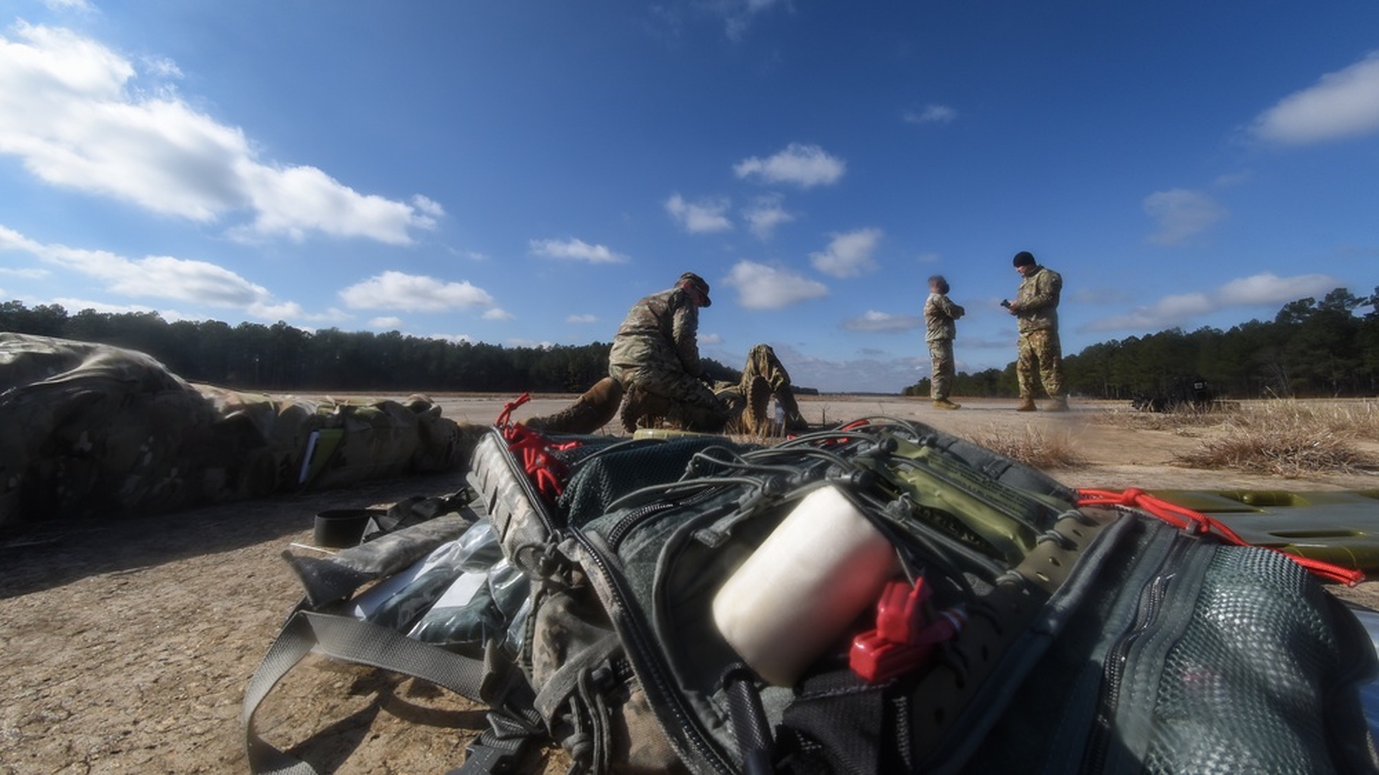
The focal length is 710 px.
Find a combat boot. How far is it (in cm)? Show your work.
Pixel: (584, 411)
Opposite edges: (535, 430), (621, 393)
Span in the image = √((621 − 535)² + (430 − 393)²) = 94 px
Actual span ≈ 33.3 cm
Distance from the camera = focal length × actual span ÷ span in the image = 710 × 33.3 ÷ 94 = 251.5 cm
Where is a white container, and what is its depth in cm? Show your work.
Pixel: (804, 586)
Opposite edges: (742, 658), (863, 516)
Span in the image = √((863 − 742)² + (658 − 516)²) = 187 px
Actual span ≈ 11.8 cm
Distance from the camera = focal length × actual span ÷ span in the image = 710 × 11.8 ÷ 187 = 44.8 cm
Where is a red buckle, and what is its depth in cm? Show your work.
Pixel: (902, 633)
Opposite edges: (857, 673), (960, 607)
Span in the image = √((960 − 857)² + (673 − 607)²) = 122 px
Actual span ≈ 7.1 cm
Distance from the camera = focal length × actual span ÷ span in the image = 710 × 7.1 ÷ 122 = 41.3 cm
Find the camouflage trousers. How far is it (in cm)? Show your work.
Pixel: (677, 395)
Opposite edges: (611, 366), (727, 421)
Span in the image = √((727 − 611)² + (421 − 366)²) = 128 px
Actual span ≈ 49.6 cm
Distance from the camera = focal length × actual span ÷ span in the image = 710 × 49.6 ÷ 128 = 275.1 cm
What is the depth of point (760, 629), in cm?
44.9
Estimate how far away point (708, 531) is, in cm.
51.2
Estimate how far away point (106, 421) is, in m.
1.27
